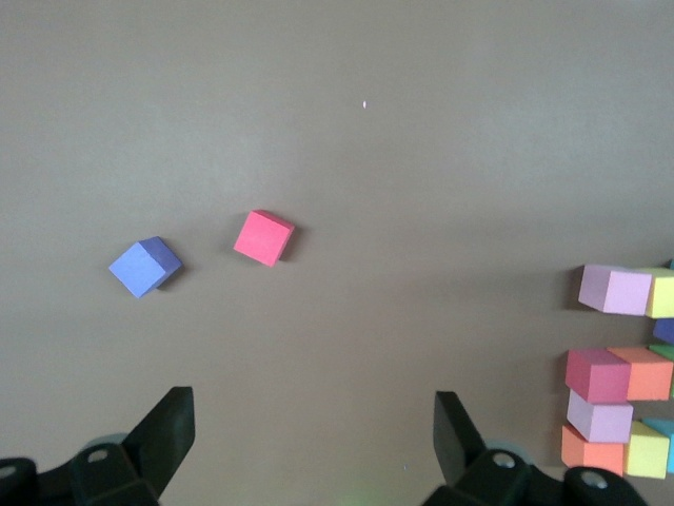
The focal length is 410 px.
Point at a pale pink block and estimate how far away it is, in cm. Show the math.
Pixel: (600, 422)
Endpoints: (594, 441), (602, 403)
Size in pixels = √((602 − 594)² + (441 − 403)²) = 39 px
Actual size ≈ 6.1 cm
Distance from the camera = focal length × actual size ÷ size in pixels = 410 × 6.1 ÷ 39 = 64.1 cm
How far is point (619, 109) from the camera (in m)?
0.593
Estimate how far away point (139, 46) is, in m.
0.577
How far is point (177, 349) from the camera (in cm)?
65.3
